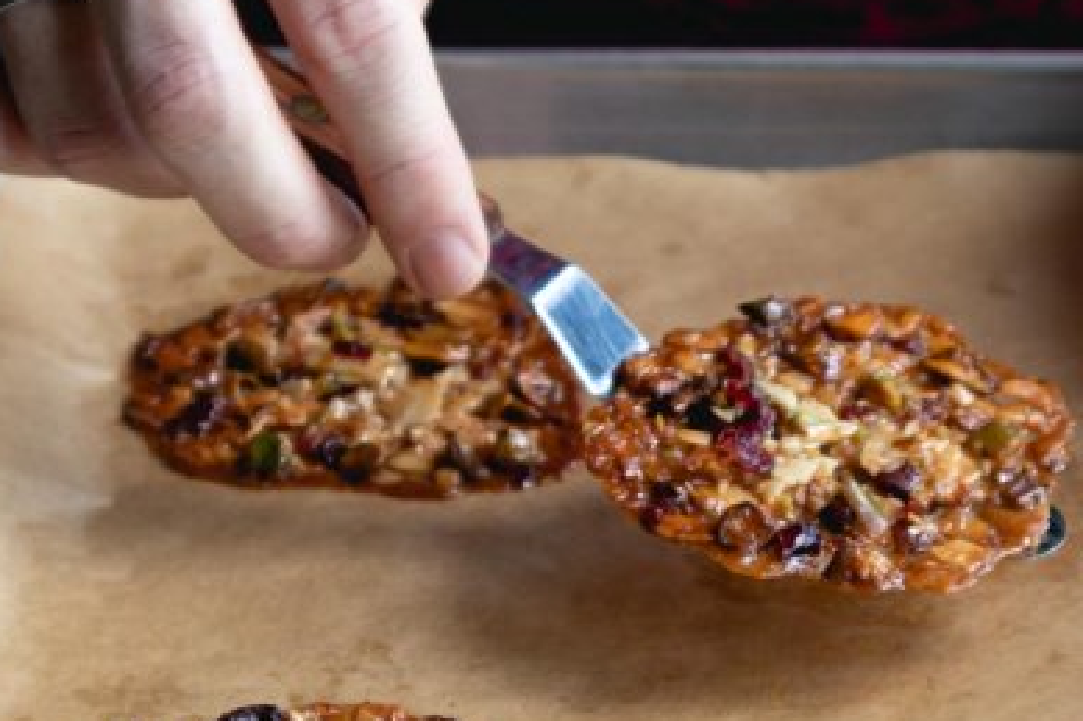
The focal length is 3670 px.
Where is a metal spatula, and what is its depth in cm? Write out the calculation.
Pixel: (519, 265)
Endpoints: (257, 54), (1042, 555)
Size in the image = sqrt((1042 - 257)**2 + (555 - 54)**2) = 931 px
True size ~ 17.9 cm
Depth = focal length * true size / size in the image = 3670 * 17.9 / 931 = 70.6 cm
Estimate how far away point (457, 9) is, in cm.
82.3
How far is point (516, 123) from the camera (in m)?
0.794
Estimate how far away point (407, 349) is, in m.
0.734
